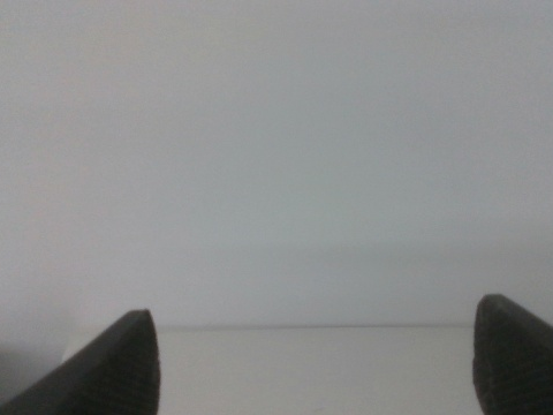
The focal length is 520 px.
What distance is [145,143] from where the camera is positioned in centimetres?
55.6

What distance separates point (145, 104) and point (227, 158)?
9.8cm

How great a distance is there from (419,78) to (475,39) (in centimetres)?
6.3

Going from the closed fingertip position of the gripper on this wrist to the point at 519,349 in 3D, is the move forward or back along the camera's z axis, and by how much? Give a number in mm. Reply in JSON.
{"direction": "back", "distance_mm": 24}

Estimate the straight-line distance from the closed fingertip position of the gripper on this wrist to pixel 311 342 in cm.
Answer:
54.7

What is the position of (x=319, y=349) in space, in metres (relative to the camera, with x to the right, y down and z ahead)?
(0.053, 0.175, 0.637)

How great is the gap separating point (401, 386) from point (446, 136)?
0.286 metres

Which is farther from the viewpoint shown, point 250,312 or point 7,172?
point 250,312

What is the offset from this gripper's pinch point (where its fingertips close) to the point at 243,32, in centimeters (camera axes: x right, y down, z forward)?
(-4.3, -19.6, 38.6)

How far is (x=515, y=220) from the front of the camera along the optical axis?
1.964 feet

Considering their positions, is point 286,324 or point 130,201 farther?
point 286,324

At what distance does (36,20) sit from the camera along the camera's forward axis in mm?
499

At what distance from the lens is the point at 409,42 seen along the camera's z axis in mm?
506

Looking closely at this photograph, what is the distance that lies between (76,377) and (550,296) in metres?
0.689

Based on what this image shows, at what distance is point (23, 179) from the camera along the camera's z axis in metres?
0.572

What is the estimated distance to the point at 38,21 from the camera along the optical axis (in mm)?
500

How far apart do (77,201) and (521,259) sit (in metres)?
0.524

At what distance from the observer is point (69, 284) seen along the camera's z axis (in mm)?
637

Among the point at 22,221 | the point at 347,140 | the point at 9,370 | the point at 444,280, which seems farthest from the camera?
the point at 9,370

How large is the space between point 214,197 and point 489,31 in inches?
13.03

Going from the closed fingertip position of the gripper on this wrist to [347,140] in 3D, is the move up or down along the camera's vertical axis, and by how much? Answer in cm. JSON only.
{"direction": "up", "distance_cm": 10.2}

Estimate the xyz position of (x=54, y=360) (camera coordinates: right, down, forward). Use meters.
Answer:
(-0.285, 0.197, 0.695)

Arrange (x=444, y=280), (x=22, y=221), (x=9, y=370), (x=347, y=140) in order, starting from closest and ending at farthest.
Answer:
1. (x=347, y=140)
2. (x=22, y=221)
3. (x=444, y=280)
4. (x=9, y=370)

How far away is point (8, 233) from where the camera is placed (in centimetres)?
60.3

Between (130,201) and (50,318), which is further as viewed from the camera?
(50,318)

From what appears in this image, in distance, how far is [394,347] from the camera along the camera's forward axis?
0.637 metres

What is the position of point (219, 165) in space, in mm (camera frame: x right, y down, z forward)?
(-61, -45, 568)
